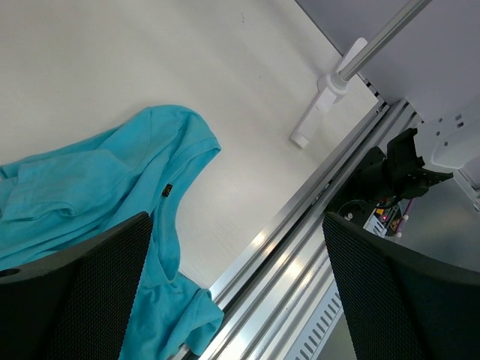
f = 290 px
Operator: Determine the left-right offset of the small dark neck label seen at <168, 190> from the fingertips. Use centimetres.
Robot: 8.9 cm to the left or so.
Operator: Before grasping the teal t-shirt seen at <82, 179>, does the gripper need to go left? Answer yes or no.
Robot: yes
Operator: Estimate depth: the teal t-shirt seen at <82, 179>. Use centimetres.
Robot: Close to 27.7 cm.
